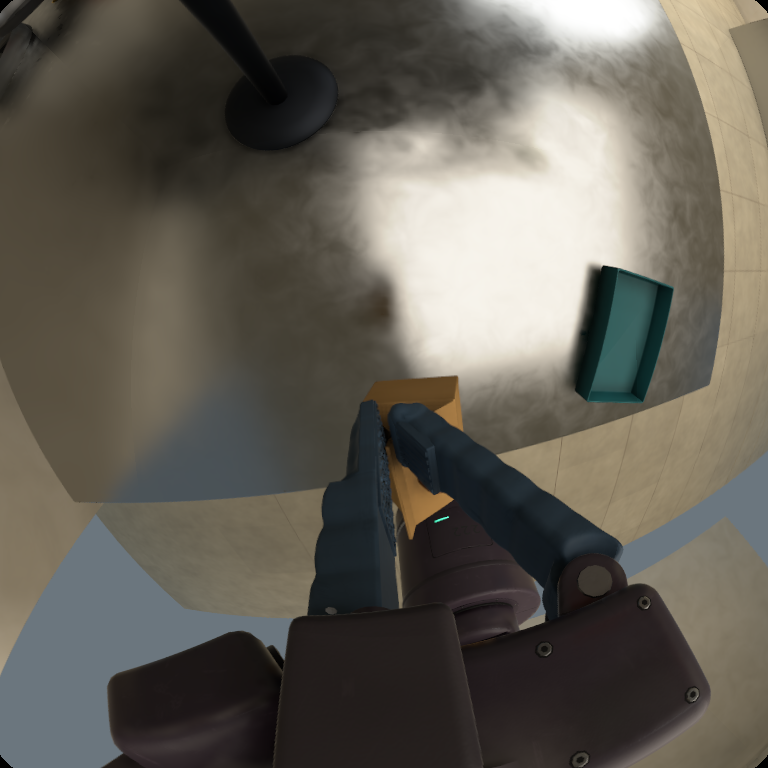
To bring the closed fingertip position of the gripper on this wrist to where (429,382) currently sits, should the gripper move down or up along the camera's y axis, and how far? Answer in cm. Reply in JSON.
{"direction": "up", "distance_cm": 2.6}

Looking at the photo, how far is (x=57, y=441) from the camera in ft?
1.952

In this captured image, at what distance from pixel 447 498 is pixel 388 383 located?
0.103 m

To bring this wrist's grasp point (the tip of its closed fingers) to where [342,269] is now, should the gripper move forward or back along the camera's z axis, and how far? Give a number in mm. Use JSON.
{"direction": "forward", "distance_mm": 273}

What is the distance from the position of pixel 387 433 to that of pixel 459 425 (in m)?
0.062

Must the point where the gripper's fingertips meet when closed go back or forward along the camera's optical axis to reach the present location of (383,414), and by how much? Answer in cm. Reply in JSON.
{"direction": "forward", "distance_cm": 2.2}

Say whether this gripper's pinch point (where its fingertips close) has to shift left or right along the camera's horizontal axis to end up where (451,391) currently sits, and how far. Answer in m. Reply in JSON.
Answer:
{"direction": "right", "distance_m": 0.049}

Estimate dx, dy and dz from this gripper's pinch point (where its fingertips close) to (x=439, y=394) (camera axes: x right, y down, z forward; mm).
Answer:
(40, -17, 20)

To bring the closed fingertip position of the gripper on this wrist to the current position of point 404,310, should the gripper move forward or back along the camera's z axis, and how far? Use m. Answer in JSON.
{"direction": "forward", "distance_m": 0.303}

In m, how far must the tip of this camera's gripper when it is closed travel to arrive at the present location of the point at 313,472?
0.481

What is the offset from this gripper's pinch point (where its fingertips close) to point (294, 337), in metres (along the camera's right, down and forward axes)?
(-0.147, -0.102, 0.314)

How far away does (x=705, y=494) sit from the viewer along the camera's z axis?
2.295 meters

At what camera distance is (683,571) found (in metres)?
2.462

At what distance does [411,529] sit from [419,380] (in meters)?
0.113

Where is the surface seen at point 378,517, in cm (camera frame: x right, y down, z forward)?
(-0.2, 4.8, 10.9)

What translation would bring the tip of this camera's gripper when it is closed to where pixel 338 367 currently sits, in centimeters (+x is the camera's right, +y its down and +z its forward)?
(-7.6, -5.3, 33.9)

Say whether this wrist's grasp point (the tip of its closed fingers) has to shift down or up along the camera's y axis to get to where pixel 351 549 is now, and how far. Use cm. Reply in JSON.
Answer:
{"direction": "down", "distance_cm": 2.9}

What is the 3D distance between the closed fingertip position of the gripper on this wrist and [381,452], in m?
0.049

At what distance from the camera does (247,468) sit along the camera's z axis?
62.6cm

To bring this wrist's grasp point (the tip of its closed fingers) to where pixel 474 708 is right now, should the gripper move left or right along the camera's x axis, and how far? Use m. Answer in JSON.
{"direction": "right", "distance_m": 0.019}
